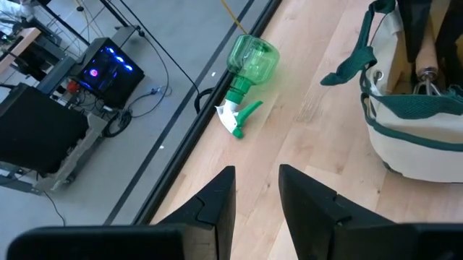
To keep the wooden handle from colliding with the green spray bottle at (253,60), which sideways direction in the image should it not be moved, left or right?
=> left
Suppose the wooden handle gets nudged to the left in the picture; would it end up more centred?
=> yes
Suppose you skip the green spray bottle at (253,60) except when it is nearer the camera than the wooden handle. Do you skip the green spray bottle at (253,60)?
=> yes
